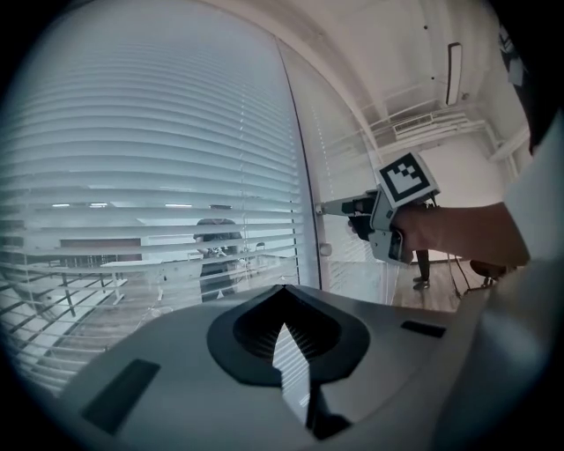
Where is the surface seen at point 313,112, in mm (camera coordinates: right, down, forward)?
(125, -468, 453)

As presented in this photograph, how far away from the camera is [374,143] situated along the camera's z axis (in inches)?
77.01

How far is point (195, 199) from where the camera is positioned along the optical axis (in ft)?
0.501

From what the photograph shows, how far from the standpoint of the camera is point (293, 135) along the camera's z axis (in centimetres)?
30.8

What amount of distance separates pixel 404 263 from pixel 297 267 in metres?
0.181

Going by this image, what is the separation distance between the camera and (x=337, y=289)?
34.9 centimetres

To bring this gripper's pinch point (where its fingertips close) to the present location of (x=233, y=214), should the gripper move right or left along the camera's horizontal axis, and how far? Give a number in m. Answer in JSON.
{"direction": "left", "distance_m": 0.081}

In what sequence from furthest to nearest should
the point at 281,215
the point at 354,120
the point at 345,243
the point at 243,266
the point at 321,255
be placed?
the point at 354,120 > the point at 345,243 > the point at 321,255 > the point at 281,215 > the point at 243,266

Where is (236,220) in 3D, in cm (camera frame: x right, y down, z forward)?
(-6.8, -0.5, 18.8)

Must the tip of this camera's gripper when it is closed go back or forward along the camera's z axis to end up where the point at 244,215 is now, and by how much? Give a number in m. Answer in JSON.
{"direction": "forward", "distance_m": 0.088}

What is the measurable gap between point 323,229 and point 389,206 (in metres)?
0.177

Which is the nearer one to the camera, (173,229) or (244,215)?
(173,229)

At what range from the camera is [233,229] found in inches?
7.21

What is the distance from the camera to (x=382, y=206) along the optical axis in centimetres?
15.5

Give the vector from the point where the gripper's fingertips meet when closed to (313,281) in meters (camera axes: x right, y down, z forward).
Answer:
(0.059, 0.076, 0.171)

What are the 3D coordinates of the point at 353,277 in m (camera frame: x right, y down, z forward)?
(0.258, 0.199, 0.435)

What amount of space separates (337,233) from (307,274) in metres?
0.169

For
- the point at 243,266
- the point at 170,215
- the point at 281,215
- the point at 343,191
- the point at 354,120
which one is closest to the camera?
the point at 170,215

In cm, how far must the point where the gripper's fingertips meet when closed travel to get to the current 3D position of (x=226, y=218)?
12.7

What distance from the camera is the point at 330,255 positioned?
302 millimetres

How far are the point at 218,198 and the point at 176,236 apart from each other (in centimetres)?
7.5

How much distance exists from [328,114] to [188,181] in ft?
2.496

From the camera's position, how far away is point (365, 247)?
1.786 feet

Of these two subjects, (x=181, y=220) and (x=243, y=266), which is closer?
(x=181, y=220)

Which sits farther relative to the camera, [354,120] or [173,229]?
[354,120]

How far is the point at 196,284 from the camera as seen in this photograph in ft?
0.461

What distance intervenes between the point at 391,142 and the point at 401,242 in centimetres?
368.0
